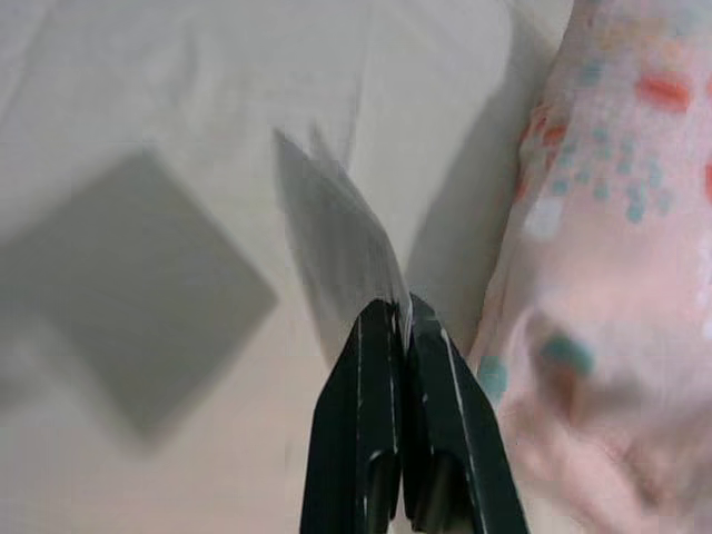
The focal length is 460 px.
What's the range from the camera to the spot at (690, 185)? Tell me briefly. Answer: Around 37.4cm.
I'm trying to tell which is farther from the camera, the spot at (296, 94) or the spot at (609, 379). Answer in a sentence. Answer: The spot at (296, 94) is the more distant one.
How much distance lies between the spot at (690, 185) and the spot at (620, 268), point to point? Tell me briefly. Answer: Somewhere around 12.9cm.
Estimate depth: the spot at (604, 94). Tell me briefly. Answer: Close to 46.6cm.
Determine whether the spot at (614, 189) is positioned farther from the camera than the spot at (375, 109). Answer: no
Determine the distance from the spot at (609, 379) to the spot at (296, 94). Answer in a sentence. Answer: I get 33.0cm.
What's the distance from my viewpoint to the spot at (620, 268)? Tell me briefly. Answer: Estimated at 31.7cm.
